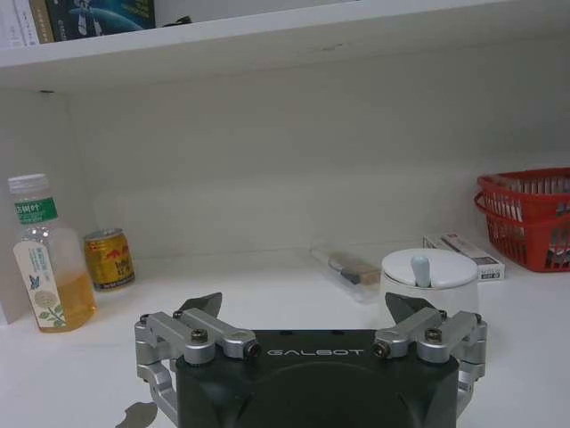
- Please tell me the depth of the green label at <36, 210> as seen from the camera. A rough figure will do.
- The green label at <36, 210> sits about 43 cm away.
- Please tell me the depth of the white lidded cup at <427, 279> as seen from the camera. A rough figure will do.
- The white lidded cup at <427, 279> sits about 28 cm away.
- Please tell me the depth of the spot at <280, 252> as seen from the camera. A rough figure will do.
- The spot at <280, 252> sits about 66 cm away.
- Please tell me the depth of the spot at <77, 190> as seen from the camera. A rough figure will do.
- The spot at <77, 190> sits about 65 cm away.
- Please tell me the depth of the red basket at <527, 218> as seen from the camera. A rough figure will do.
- The red basket at <527, 218> sits about 47 cm away.
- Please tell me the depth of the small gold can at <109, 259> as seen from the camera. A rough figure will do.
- The small gold can at <109, 259> sits about 55 cm away.
